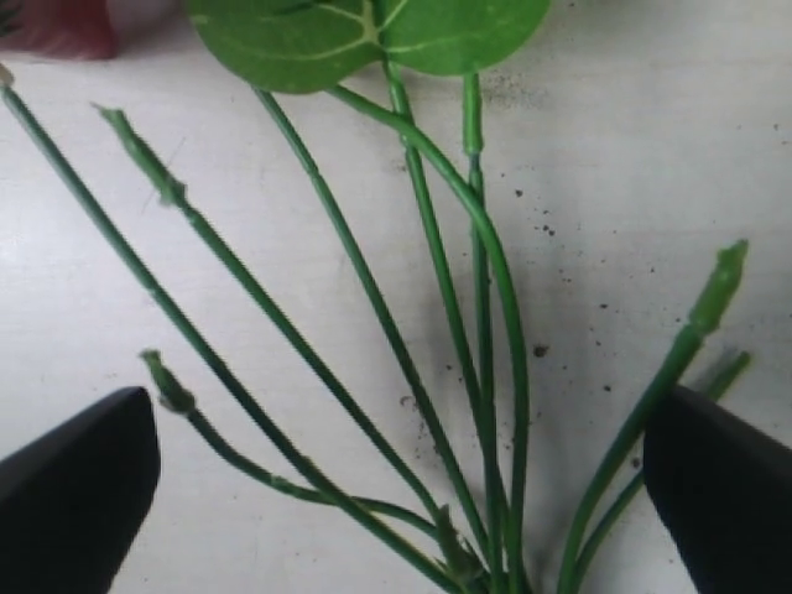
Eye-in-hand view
Give the lateral move that would center the gripper on the green leaf at column 290, row 46. Round it. Answer: Roughly 2 cm left.
How much does the wrist need to advance for the fingertips to be even with the green leaf at column 290, row 46? Round it. Answer: Looks like 2 cm.
Vertical offset of the green leaf at column 290, row 46 w.r.t. gripper axis, end-effector frame. Round it. Answer: Should be 7 cm up.
